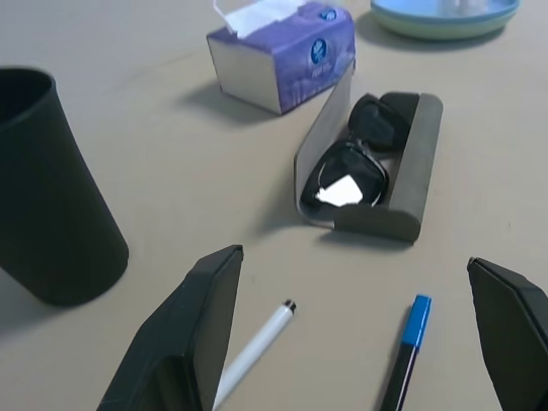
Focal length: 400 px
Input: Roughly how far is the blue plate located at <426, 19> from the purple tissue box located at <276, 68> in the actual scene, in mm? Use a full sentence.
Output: Measured in 3D, the distance from the blue plate located at <426, 19> to the purple tissue box located at <276, 68> is 227 mm.
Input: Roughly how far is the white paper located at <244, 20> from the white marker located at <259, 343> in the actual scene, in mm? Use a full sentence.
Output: Measured in 3D, the distance from the white paper located at <244, 20> to the white marker located at <259, 343> is 331 mm.
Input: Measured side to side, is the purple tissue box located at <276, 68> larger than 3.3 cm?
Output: yes
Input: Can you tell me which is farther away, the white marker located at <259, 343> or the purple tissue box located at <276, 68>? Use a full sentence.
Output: Between the white marker located at <259, 343> and the purple tissue box located at <276, 68>, the one lying at greater depth is the purple tissue box.
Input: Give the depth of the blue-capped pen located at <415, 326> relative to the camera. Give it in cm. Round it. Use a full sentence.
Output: Measured from the camera, the blue-capped pen located at <415, 326> is 22 cm away.
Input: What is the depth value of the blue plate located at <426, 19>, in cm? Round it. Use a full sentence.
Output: The z-distance from the camera to the blue plate located at <426, 19> is 47 cm.
